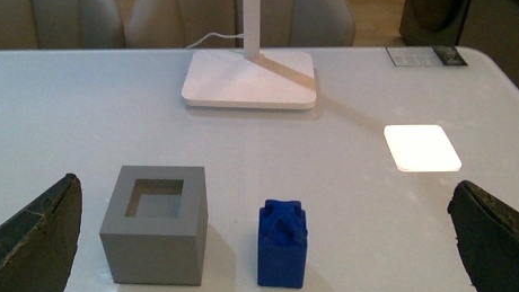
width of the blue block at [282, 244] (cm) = 4.5
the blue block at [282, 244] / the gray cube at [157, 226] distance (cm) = 11.6
